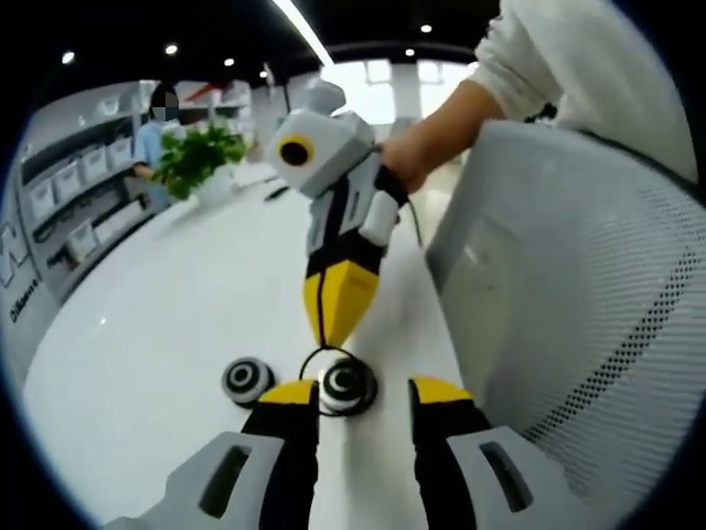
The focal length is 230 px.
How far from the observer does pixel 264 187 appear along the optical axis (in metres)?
0.77

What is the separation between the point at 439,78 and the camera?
3.68 metres

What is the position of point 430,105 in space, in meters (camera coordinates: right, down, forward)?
(1.591, -3.690, 4.078)

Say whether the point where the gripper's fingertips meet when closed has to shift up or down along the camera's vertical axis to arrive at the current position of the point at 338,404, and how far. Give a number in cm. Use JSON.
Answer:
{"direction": "down", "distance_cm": 2.9}

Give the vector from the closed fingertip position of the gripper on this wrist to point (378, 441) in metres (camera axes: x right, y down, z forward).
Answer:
(0.010, 0.054, 0.010)

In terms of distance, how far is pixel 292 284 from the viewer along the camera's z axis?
27.4cm

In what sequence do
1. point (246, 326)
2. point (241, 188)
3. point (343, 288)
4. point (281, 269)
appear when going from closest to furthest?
point (343, 288) < point (246, 326) < point (281, 269) < point (241, 188)

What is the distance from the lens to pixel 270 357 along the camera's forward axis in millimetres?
190

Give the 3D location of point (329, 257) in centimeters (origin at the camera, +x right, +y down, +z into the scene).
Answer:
(-2.0, -0.9, 15.9)

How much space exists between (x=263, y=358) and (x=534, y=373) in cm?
22.3

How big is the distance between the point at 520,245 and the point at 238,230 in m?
0.49

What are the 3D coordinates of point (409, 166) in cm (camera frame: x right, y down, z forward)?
(5.0, -10.4, 21.1)

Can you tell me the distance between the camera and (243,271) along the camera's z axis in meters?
0.31

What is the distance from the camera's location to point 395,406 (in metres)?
0.15

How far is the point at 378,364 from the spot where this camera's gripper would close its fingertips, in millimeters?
65

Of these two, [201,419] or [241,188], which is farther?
[241,188]

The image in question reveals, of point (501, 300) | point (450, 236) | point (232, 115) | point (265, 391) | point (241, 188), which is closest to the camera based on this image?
point (265, 391)

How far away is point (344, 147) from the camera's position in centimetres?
15.0

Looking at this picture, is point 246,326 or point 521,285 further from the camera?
point 246,326

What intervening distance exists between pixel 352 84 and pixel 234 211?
520.1 centimetres

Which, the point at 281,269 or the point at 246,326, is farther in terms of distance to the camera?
the point at 281,269

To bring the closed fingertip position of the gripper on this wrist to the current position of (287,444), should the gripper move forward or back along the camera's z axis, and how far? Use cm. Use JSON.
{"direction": "back", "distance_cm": 5.9}

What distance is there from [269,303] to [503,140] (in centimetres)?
31.5

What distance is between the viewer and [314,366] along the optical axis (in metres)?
0.18

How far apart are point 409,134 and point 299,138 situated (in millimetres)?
131

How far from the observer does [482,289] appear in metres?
0.21

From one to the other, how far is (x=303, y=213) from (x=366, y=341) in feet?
1.15
